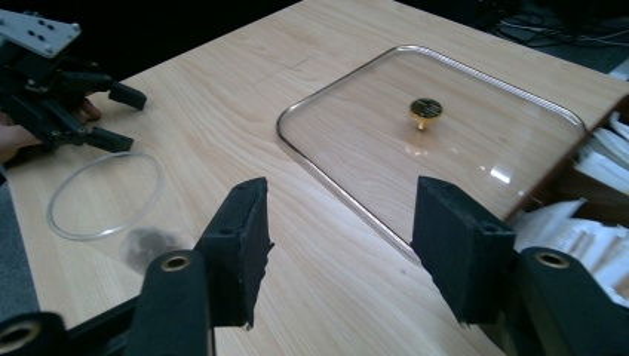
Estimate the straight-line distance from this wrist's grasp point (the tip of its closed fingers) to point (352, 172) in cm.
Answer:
20.8

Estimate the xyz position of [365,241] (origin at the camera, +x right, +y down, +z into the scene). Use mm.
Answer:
(43, 53, 270)

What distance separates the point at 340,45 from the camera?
471 millimetres

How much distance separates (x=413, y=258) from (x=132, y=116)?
37.1 centimetres

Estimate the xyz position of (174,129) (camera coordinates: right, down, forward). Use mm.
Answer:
(-166, -57, 382)

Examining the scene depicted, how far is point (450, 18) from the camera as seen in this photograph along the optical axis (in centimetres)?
150.3

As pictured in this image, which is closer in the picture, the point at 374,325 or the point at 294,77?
the point at 374,325

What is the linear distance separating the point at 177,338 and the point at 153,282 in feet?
0.052

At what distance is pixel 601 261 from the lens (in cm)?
20.8

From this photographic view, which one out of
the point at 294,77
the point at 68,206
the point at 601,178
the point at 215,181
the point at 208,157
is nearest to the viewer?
the point at 68,206

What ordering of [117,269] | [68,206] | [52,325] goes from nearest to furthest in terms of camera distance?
[52,325]
[68,206]
[117,269]

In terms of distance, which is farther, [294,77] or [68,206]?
[294,77]

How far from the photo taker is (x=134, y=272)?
268 mm

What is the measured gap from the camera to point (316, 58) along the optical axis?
0.453 m

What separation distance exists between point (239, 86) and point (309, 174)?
0.182 meters

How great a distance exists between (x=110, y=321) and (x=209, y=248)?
2.2 centimetres

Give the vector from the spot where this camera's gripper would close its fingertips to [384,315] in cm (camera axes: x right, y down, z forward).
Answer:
(4.2, 9.3, 11.9)

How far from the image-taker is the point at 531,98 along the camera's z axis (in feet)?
1.167

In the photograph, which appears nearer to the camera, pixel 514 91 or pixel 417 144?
pixel 417 144

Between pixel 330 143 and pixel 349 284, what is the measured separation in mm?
154

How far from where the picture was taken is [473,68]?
408mm

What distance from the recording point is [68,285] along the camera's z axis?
0.265 meters

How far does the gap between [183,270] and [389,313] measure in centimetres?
20.4

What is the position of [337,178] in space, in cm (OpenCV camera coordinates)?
(2.3, 0.1, 31.5)

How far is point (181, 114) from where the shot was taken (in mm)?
398

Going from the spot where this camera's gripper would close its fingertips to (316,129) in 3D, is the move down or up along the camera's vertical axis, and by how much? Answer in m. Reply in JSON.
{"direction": "up", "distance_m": 0.060}

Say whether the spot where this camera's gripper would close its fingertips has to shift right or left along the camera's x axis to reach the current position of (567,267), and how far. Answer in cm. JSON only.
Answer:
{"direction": "right", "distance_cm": 4.1}
